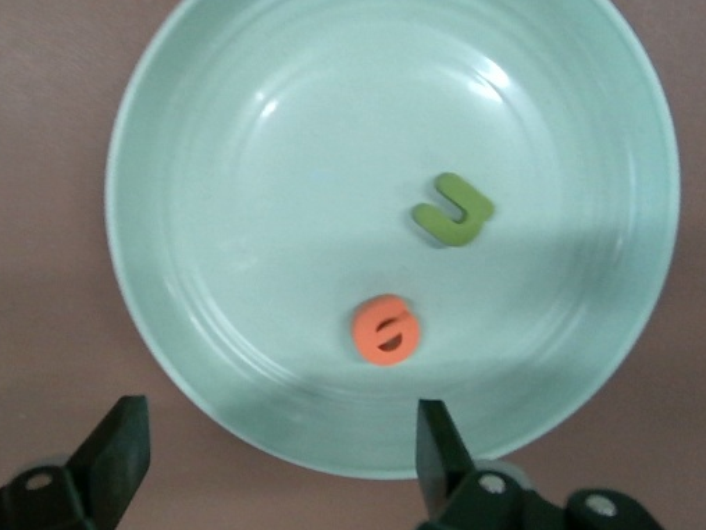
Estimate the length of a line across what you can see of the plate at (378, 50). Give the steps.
True size ≈ 19.7 cm
Opposite edges: (111, 256), (672, 125)
Apparent size = sqrt((672 - 111)^2 + (256 - 125)^2) = 576 px
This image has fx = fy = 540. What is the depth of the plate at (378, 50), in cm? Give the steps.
Depth = focal length * true size / apparent size = 540 * 19.7 / 576 = 18.5 cm
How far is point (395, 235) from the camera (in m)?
0.21
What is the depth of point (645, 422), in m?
0.22
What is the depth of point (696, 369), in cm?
21.6
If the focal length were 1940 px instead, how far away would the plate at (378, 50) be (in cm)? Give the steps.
Depth = focal length * true size / apparent size = 1940 * 19.7 / 576 = 66.4 cm
